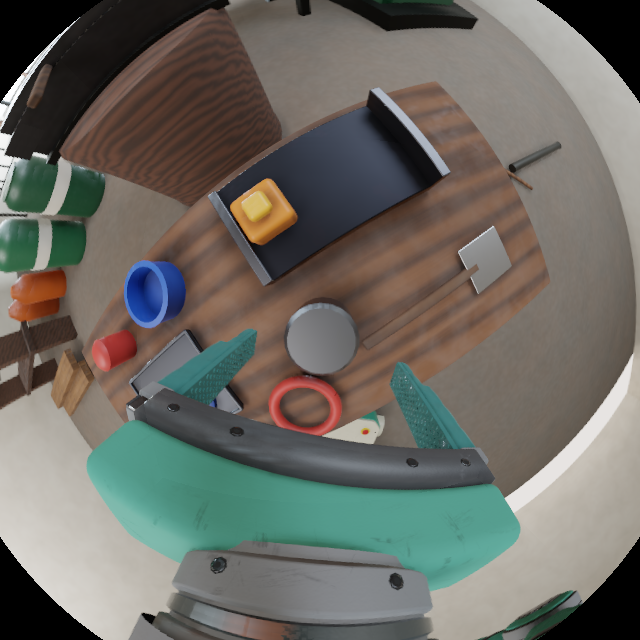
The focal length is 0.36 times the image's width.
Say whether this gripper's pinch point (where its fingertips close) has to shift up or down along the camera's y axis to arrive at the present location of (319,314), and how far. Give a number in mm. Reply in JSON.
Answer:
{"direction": "up", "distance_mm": 41}

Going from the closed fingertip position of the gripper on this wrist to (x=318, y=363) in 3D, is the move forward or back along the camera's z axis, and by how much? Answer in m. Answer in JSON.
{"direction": "forward", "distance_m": 0.068}

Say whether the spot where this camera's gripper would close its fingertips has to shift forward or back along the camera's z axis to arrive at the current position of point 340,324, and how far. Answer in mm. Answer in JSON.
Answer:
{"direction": "forward", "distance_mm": 57}

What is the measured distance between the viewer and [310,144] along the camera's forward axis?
241 millimetres

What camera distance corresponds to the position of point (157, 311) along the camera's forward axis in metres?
0.327

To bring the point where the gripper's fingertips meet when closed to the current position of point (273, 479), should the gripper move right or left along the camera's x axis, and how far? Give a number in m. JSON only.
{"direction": "left", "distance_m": 0.017}

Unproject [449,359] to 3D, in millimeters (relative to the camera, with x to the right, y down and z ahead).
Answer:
(208, 64, 332)

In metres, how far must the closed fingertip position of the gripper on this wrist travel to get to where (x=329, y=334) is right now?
0.063

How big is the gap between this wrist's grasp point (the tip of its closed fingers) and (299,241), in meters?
0.148

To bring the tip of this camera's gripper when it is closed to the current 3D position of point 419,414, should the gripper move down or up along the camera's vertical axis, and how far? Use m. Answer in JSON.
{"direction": "down", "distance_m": 0.026}

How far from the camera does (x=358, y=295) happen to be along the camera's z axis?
318 mm

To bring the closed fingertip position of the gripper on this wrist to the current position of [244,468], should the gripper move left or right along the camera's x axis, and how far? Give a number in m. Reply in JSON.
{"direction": "left", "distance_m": 0.025}

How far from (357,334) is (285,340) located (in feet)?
0.277

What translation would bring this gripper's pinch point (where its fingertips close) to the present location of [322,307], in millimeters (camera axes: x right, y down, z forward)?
(-2, -49, 54)

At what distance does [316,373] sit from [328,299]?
9.6 centimetres

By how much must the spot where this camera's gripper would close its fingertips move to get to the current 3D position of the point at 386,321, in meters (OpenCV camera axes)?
(0.090, -0.033, 0.119)

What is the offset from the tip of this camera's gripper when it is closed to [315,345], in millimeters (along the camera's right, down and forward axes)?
(-10, -5, 63)

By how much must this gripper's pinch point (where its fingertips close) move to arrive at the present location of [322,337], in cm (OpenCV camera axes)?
(-0.2, -1.5, 6.1)

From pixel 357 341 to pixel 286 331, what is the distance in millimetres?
83

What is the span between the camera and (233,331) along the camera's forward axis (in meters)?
0.339
